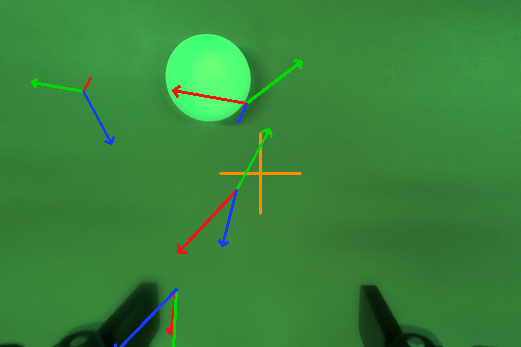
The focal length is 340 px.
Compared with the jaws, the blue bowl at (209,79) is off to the left.
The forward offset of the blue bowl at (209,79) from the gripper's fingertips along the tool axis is 36.3 centimetres.
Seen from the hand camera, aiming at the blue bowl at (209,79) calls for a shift up.
